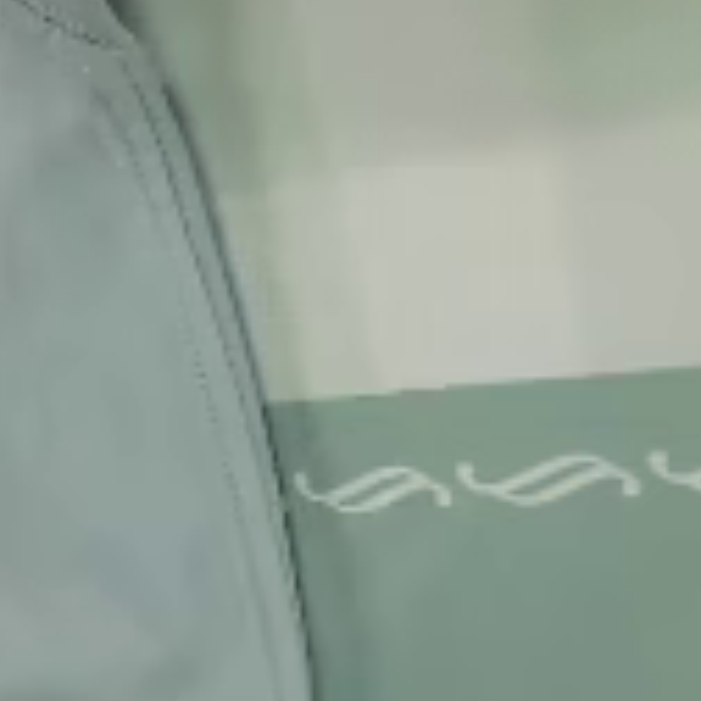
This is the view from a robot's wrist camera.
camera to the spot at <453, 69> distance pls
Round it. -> 0.23 metres
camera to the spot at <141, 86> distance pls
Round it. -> 0.25 metres
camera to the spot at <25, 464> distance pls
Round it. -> 0.30 metres
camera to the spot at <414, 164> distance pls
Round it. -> 0.24 metres
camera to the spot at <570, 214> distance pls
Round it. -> 0.23 metres
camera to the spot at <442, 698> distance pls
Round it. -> 0.28 metres
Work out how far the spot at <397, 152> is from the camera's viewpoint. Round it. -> 0.24 metres
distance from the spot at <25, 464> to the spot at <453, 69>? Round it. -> 0.14 metres
